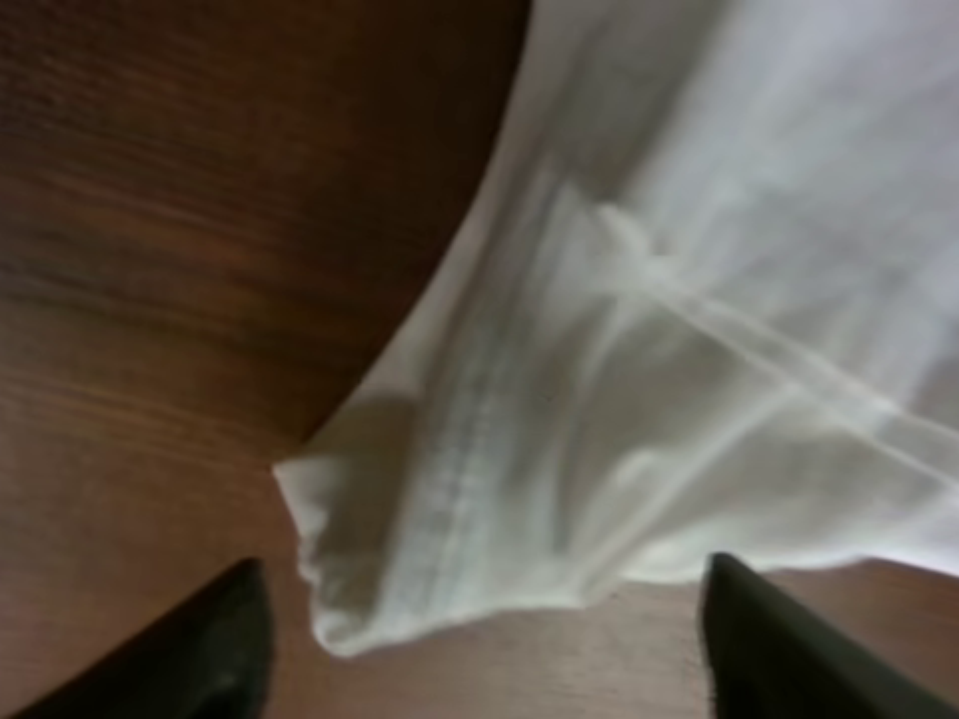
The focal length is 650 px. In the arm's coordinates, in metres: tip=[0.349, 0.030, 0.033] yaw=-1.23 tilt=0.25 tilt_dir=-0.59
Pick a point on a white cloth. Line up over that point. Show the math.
White cloth: pixel (758, 348)
Where the gripper would land: (451, 475)
Error right in the picture ≈ 0.066 m
Error up in the picture ≈ 0.023 m
Picture right, in the arm's axes = (cos(yaw), sin(yaw)) = (cos(-1.23), sin(-1.23)) = (0.334, -0.942)
Picture up, in the arm's axes = (-sin(yaw), cos(yaw)) = (0.942, 0.334)
Move = error right × picture right + error up × picture up = 0.066 × (0.334, -0.942) + 0.023 × (0.942, 0.334) = (0.044, -0.054) m
Goal = tip + move = (0.349, 0.030) + (0.044, -0.054) = (0.393, -0.024) m
Distance to move = √(0.044² + (-0.054)²) = 0.070 m
Lined up already (within 0.02 m)? 0.070 ≥ 0.02, so no
